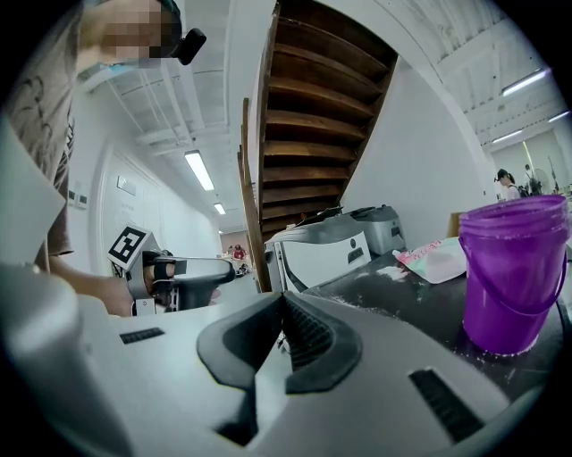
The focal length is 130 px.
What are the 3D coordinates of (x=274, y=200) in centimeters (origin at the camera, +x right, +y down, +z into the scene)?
(-12.9, -31.9, 154.4)

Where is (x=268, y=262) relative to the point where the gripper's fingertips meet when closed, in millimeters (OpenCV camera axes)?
(-126, 215, 900)

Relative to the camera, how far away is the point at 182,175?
2206 mm

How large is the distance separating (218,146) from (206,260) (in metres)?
2.278

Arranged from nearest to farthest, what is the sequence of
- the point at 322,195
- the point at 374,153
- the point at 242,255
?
the point at 374,153 → the point at 322,195 → the point at 242,255

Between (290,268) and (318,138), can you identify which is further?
(318,138)

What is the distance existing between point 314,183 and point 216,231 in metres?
3.414

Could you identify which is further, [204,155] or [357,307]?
[204,155]

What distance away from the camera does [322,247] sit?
0.624m

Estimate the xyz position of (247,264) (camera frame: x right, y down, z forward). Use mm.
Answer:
(-1199, 1140, 4005)

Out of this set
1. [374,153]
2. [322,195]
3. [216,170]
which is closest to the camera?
[374,153]

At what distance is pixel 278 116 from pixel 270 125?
0.105 meters

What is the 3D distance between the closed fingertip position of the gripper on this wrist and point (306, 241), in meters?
0.559

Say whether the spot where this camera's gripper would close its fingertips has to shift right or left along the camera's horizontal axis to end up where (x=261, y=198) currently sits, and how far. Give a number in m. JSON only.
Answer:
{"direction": "left", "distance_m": 0.263}

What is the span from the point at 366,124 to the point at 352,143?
0.275 m

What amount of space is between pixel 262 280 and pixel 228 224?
288.0 cm

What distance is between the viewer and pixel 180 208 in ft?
6.987

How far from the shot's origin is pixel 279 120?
2.996 feet

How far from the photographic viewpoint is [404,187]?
3.251 ft

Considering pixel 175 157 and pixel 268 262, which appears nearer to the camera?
pixel 268 262

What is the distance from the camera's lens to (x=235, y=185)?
10.413ft

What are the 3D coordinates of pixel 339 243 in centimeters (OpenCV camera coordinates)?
(26.6, 7.7, 64.7)

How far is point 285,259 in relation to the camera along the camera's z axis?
779 millimetres

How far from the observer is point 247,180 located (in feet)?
5.595

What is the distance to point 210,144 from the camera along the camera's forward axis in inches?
65.87

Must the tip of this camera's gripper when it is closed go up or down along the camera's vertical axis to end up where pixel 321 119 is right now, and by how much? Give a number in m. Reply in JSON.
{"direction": "up", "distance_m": 1.067}

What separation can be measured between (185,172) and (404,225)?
3436 mm
